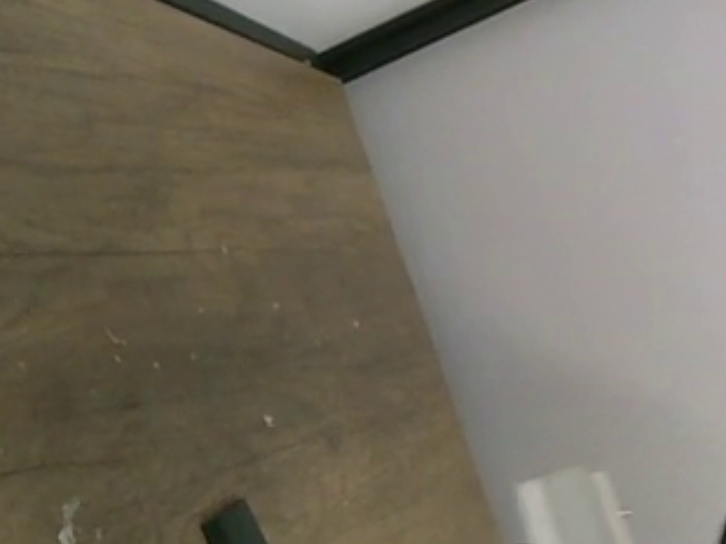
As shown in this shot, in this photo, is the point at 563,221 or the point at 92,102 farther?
the point at 563,221

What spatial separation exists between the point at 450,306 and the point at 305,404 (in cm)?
31.8

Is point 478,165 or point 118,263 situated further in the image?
point 478,165

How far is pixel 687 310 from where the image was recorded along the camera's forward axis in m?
0.797

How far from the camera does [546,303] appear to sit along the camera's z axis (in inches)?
33.17

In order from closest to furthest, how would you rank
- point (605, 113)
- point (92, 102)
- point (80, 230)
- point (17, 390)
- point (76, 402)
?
point (17, 390), point (76, 402), point (80, 230), point (92, 102), point (605, 113)

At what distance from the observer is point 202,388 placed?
491 mm

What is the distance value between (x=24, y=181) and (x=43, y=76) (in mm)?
68

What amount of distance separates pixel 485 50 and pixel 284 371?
428mm

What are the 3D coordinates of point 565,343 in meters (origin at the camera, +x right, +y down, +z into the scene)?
(0.188, 0.066, 0.836)

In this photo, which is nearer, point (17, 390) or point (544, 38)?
point (17, 390)

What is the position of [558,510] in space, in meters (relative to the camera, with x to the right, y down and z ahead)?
(0.060, 0.074, 0.276)

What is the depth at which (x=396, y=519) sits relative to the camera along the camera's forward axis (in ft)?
2.087

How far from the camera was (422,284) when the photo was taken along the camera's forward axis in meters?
0.883

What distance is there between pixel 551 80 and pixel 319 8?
21.9 centimetres

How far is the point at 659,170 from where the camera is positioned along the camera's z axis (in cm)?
80.7

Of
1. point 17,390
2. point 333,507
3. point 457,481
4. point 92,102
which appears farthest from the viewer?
point 457,481

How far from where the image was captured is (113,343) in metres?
0.444

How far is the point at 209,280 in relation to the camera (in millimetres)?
538

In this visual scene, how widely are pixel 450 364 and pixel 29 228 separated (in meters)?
0.517

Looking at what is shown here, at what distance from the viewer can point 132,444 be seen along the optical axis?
42.8cm

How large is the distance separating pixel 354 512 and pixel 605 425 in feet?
1.081

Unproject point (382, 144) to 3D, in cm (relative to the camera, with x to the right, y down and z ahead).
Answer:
(2.1, -12.2, 89.7)
